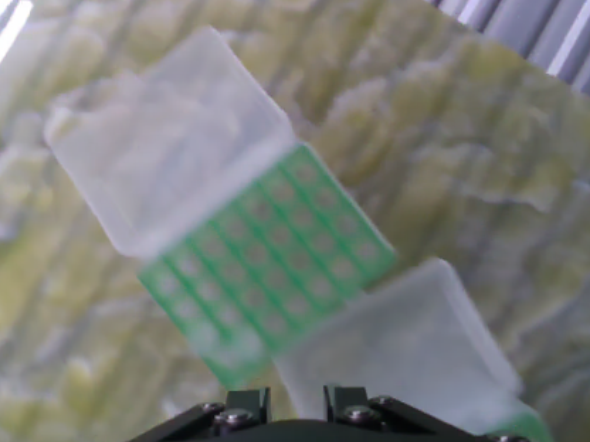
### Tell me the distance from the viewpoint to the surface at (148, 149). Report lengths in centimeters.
48.9 centimeters

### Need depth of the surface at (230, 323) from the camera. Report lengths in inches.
14.1 inches

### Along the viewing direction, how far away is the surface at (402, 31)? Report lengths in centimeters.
49.0 centimeters

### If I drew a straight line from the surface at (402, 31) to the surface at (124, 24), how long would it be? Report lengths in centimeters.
21.2 centimeters

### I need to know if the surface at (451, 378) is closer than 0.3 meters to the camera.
no

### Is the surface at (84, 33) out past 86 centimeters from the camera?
no

